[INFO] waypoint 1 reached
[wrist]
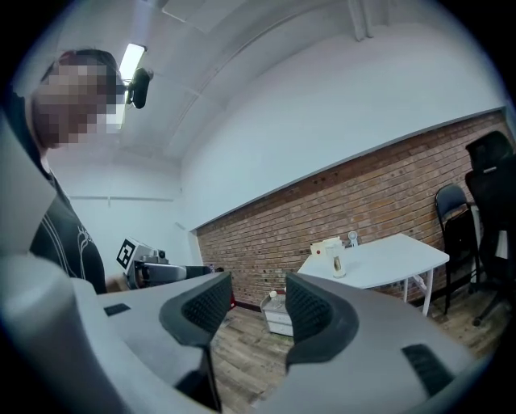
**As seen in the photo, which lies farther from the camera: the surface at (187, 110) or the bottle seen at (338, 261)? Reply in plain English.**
I think the surface at (187, 110).

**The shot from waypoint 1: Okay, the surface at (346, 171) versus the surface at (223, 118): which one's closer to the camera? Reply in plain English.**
The surface at (346, 171) is nearer the lens.

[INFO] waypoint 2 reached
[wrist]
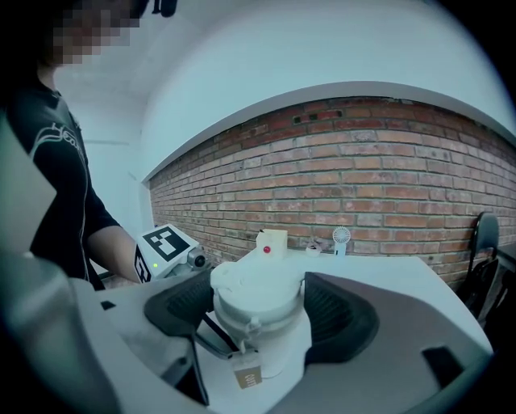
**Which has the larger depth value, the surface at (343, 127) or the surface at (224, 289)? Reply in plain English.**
It's the surface at (343, 127).

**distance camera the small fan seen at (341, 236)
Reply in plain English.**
Roughly 42.4 cm.

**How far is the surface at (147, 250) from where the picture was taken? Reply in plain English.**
That's 11.0 cm.

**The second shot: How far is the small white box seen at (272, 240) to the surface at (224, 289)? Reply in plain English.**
Around 42.3 cm.

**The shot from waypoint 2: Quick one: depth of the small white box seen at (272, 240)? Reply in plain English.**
Roughly 49.3 cm from the viewpoint.

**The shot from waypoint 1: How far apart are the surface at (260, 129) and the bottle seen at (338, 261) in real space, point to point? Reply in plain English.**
Around 138.8 cm, point to point.

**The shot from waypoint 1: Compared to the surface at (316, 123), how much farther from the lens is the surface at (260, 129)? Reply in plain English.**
by 34.2 cm

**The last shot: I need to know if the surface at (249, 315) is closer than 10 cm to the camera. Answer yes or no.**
Yes

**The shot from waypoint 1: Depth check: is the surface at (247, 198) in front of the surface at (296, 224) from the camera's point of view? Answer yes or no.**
No

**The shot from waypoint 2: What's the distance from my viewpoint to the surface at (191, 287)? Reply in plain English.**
The surface at (191, 287) sits about 6.5 cm away.

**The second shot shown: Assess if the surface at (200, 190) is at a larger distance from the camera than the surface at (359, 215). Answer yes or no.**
Yes

